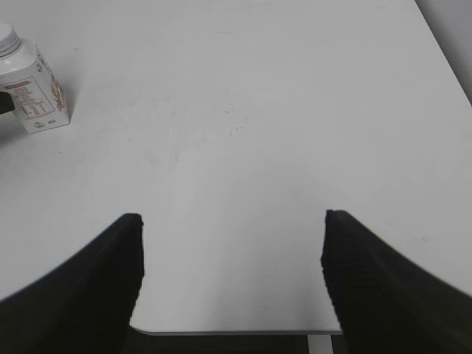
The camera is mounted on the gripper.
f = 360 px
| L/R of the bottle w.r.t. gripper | Left |
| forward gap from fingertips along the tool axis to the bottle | 0.297 m |
